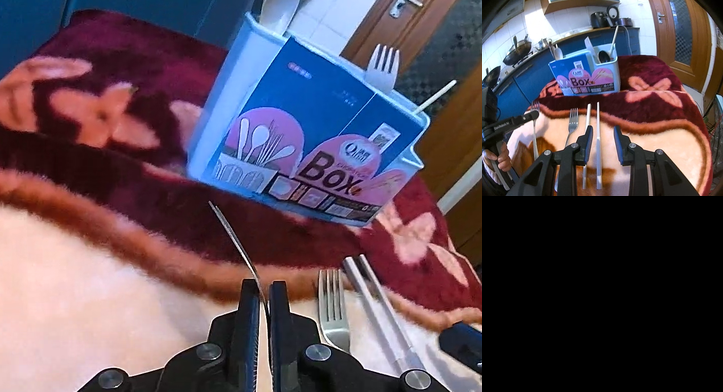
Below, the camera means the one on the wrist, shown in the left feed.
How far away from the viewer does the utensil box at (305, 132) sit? ~20.3 centimeters.
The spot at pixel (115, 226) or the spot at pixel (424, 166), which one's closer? The spot at pixel (115, 226).
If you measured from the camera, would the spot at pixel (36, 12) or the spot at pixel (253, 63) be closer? The spot at pixel (253, 63).
